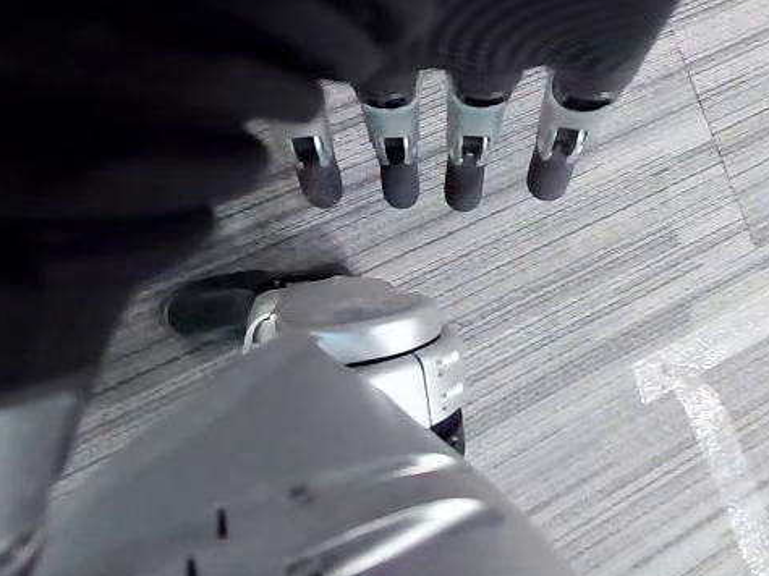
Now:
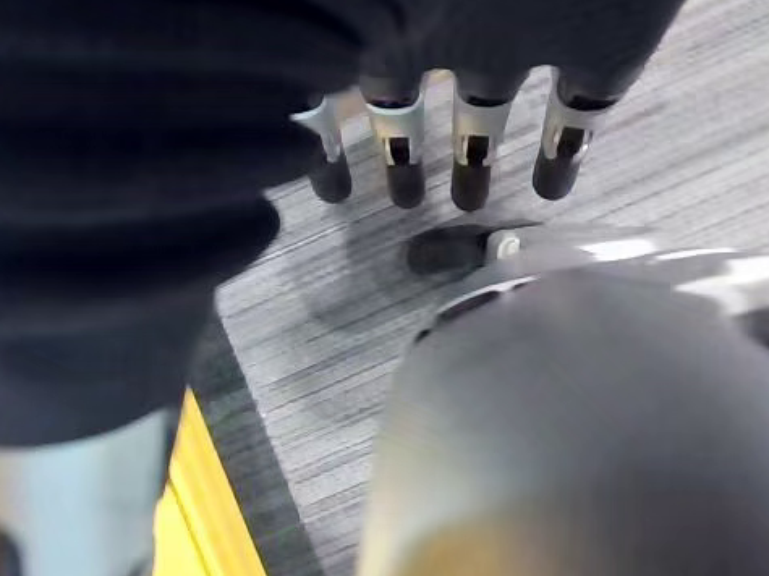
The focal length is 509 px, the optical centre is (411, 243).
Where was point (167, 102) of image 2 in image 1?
on the gripper
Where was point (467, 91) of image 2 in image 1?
on the gripper
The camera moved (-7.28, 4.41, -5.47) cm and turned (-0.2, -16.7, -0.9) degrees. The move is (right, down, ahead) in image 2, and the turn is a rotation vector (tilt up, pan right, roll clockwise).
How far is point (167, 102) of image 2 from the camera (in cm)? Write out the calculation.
In image 1: it moves with the camera, so can't triangulate
Estimated depth: about 5.5 cm
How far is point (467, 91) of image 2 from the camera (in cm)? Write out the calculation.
In image 1: it moves with the camera, so can't triangulate
Estimated depth: about 12.4 cm
